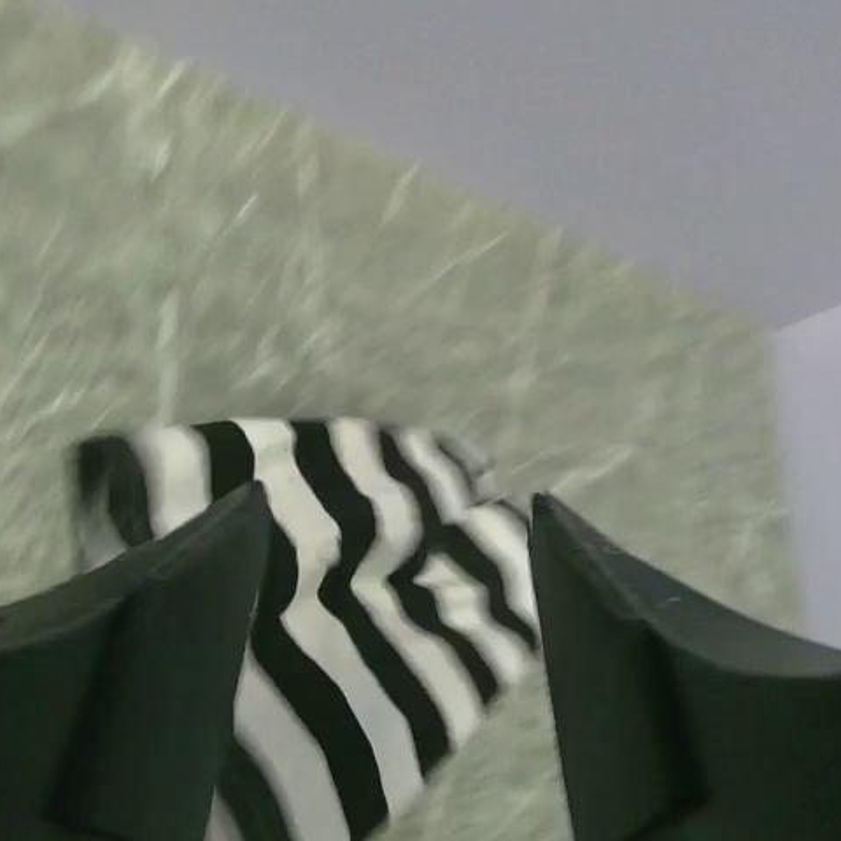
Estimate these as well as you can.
side-to-side offset of the striped fabric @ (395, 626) from fingertips
Give it in centimeters.
=> Left 1.4 centimetres
